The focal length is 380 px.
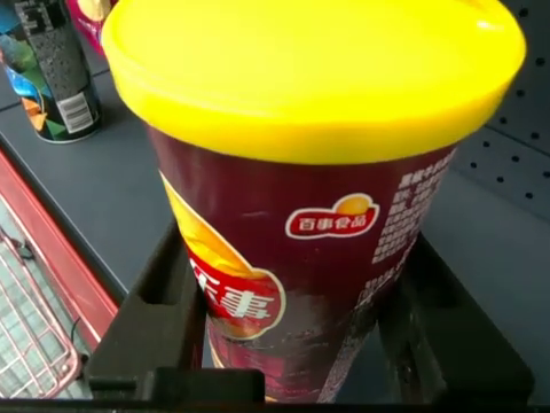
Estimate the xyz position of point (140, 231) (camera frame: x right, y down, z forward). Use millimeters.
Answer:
(-103, 19, 283)

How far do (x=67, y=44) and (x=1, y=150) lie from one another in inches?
4.99

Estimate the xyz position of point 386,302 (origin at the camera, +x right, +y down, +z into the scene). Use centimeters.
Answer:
(2.8, 2.4, 9.5)

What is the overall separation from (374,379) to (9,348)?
4.137 feet

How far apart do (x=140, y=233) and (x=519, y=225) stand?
0.307 meters

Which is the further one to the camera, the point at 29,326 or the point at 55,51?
the point at 29,326

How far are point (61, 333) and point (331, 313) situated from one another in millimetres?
1246

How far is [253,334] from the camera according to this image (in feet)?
0.285

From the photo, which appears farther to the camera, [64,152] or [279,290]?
[64,152]

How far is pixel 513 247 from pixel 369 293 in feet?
0.919

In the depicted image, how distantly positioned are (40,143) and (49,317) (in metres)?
0.991

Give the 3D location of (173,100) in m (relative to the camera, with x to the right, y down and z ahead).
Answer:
(-0.012, -0.013, 0.045)

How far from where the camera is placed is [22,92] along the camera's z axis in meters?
0.305

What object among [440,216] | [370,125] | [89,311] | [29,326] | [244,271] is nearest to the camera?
[370,125]

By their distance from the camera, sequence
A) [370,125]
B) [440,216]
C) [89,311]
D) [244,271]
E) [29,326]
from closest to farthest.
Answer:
[370,125]
[244,271]
[89,311]
[440,216]
[29,326]

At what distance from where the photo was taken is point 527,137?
1.005 feet

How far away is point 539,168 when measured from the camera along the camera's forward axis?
31.0cm

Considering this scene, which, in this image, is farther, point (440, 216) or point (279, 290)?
point (440, 216)

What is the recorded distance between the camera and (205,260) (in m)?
0.072

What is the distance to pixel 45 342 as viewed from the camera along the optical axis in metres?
1.091

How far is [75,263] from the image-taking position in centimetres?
26.8

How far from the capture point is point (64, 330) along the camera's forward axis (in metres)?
1.085

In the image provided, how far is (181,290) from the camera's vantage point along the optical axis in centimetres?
8.7
